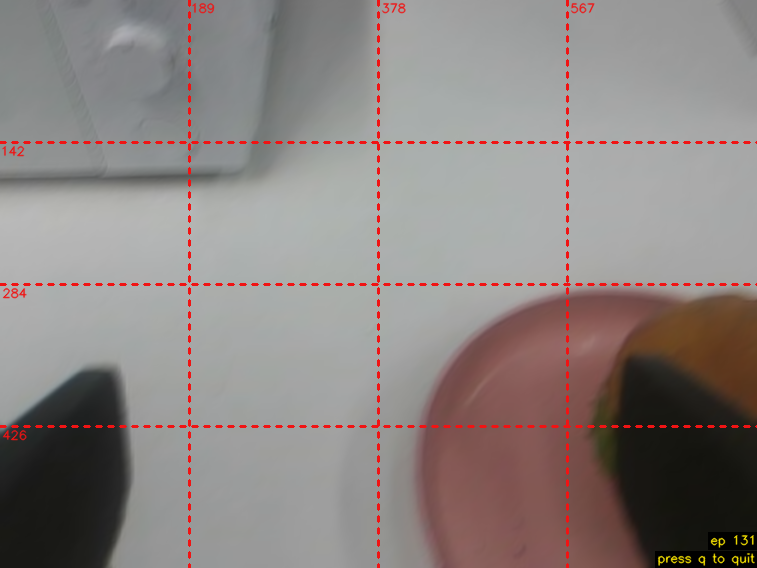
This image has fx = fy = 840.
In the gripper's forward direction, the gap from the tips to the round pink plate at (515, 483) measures 20.8 centimetres.
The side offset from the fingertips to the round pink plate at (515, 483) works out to 7.3 centimetres to the right.
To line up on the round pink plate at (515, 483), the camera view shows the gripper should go down.
